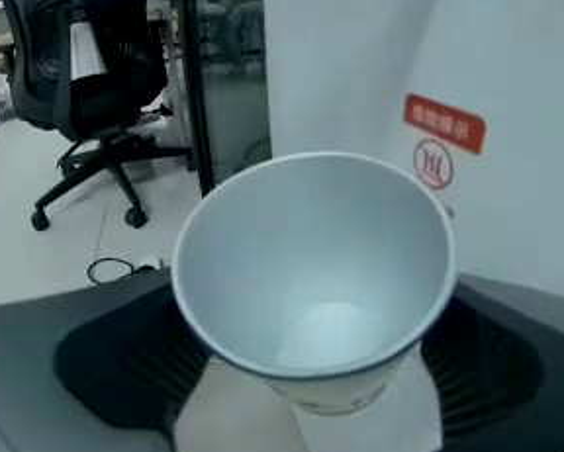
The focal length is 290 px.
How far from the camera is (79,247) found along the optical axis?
3.002 ft

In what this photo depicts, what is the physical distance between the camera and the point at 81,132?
0.785 metres

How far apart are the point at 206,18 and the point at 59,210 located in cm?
94.3

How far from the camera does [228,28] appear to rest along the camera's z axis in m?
0.575

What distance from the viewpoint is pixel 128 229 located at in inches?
38.91

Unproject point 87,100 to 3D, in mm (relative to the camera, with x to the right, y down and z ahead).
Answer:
(-575, -320, 737)

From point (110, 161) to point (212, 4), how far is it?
0.761 metres

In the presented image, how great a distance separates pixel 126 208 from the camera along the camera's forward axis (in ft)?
3.534

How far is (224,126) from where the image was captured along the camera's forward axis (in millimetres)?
744

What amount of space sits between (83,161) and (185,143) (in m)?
0.430

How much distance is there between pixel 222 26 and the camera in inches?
22.66

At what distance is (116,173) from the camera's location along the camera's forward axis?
1.063 m

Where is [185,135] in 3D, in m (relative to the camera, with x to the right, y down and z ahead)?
(-0.437, -0.378, 1.253)

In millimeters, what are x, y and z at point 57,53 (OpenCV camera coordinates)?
(-660, -429, 652)

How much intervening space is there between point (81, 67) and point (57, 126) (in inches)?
7.60

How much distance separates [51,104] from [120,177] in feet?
1.207

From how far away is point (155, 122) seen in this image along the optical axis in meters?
1.310

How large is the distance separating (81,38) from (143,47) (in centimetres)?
20.7
